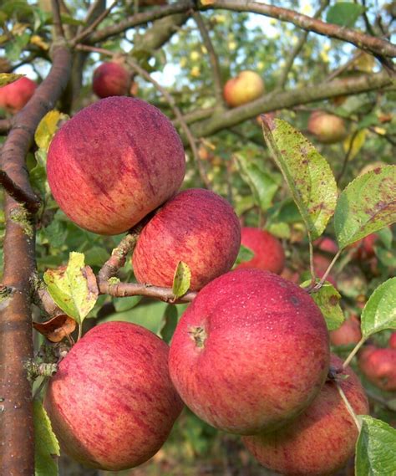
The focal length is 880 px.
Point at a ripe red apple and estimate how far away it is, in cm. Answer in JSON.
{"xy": [249, 351], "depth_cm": 37.8}
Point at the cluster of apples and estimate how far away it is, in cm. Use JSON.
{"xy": [215, 337], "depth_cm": 38.7}
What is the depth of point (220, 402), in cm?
38.2
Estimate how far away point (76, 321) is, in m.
0.443
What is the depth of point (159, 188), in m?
0.458
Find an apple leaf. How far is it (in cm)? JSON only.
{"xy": [302, 174], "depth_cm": 44.5}
